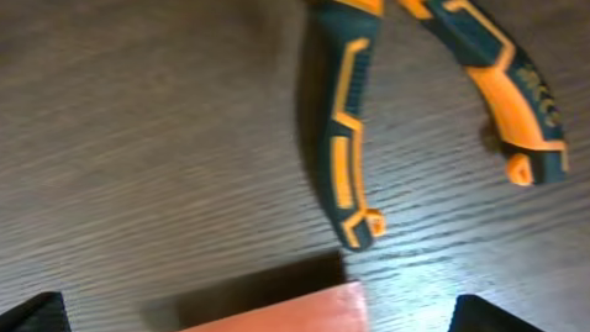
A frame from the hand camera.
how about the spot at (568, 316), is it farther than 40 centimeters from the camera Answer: nope
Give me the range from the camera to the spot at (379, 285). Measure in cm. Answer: 19.1 centimeters
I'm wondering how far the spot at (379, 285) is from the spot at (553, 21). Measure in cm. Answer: 12.7 centimeters
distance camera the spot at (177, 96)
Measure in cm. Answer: 15.1 centimeters
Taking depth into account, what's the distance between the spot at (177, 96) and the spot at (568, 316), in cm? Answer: 21.2 centimeters
